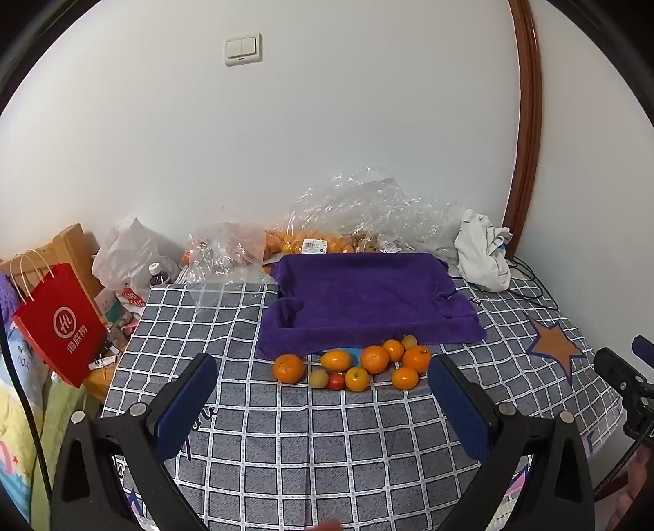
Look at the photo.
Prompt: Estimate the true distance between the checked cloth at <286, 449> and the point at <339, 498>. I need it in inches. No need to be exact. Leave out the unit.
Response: 3

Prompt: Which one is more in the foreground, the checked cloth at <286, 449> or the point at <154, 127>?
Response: checked cloth at <286, 449>

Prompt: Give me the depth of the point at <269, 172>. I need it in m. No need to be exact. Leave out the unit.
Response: 0.57

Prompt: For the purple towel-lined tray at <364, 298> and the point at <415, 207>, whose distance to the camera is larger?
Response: point at <415, 207>

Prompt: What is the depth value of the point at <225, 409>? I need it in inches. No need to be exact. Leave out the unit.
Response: 11

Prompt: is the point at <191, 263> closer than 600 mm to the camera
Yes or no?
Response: Yes

